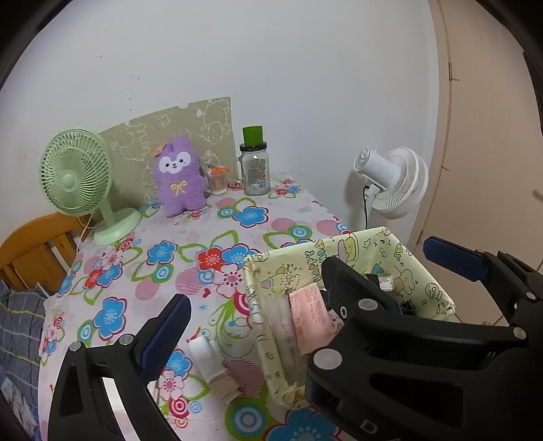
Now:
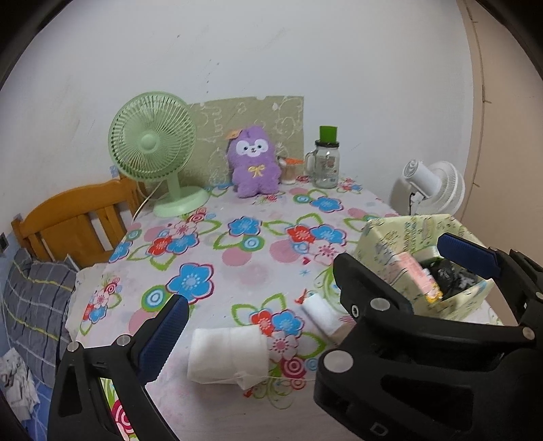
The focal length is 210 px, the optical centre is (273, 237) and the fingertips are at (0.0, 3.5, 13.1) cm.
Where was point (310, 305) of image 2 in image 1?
[193, 348]
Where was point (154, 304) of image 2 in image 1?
[85, 338]
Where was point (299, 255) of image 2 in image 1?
[202, 286]
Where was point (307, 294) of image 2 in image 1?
[200, 333]
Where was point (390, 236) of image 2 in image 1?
[286, 269]
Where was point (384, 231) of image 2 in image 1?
[274, 264]
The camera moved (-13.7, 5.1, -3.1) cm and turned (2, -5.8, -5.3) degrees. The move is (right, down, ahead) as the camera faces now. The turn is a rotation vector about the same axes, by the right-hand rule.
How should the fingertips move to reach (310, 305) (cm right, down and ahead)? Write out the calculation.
Same point in image 1: (193, 348)
Lens distortion: too large to triangulate
Estimated depth ≈ 25.5 cm
Right of the camera ≈ 4.7 cm
Down from the camera ≈ 8.7 cm
Offset = (right, down, depth) − fingertips = (4.7, 8.7, 25.5) − (0.0, 3.5, 13.1) = (4.7, 5.2, 12.4) cm
Between the fingers? no
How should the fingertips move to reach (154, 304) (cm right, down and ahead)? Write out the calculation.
Same point in image 1: (85, 338)
Lens distortion: too large to triangulate
Estimated depth ≈ 27.7 cm
Right of the camera ≈ -18.6 cm
Down from the camera ≈ 10.6 cm
Offset = (right, down, depth) − fingertips = (-18.6, 10.6, 27.7) − (0.0, 3.5, 13.1) = (-18.6, 7.1, 14.6) cm
Between the fingers? no
